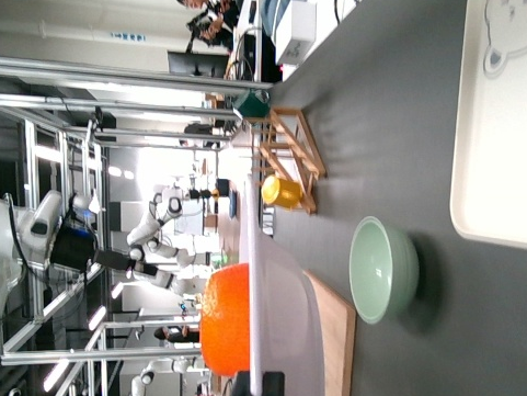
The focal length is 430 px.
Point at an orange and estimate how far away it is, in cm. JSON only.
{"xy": [226, 319], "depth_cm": 21.2}
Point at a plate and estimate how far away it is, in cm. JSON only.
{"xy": [287, 306], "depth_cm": 18.8}
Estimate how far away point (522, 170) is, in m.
0.367
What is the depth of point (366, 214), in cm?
69.6
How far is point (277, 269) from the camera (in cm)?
19.5
